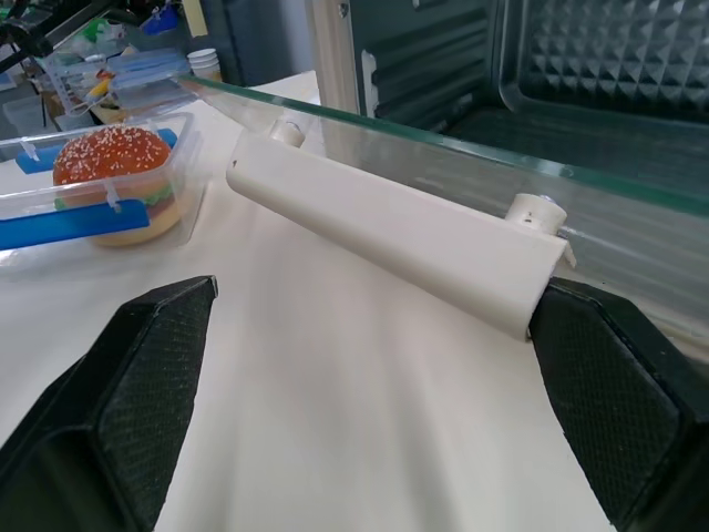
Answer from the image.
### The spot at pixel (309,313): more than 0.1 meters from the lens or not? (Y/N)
Y

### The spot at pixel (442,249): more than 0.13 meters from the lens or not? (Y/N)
N

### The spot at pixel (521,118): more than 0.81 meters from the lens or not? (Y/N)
N

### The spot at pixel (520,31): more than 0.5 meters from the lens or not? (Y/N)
N

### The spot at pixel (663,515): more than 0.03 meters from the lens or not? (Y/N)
Y

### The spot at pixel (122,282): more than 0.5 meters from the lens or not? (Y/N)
N

